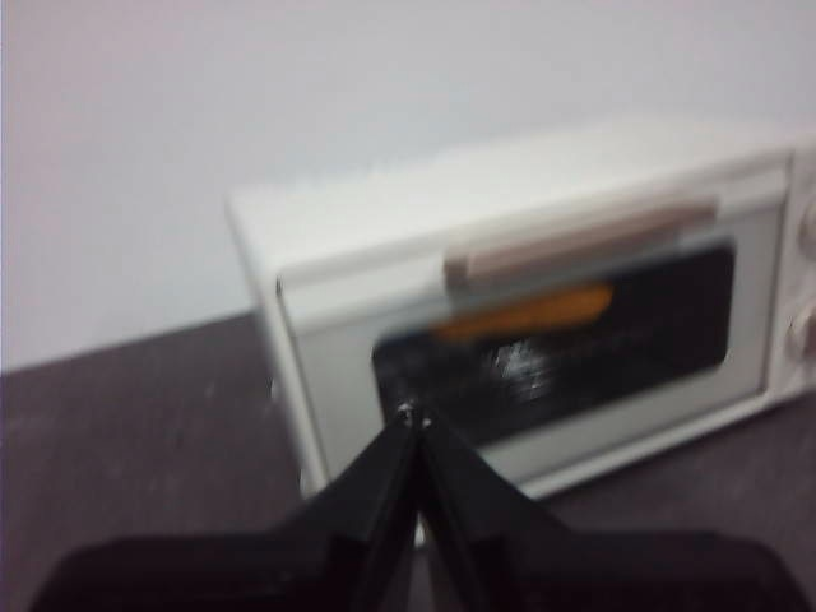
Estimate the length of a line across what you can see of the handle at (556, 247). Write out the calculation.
True size ~ 13.4 cm
Edge pixels: (444, 271), (715, 214)
Apparent size = sqrt((715 - 444)**2 + (271 - 214)**2) = 277 px
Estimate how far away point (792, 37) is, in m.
0.940
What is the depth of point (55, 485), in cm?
47.2
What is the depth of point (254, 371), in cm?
60.6
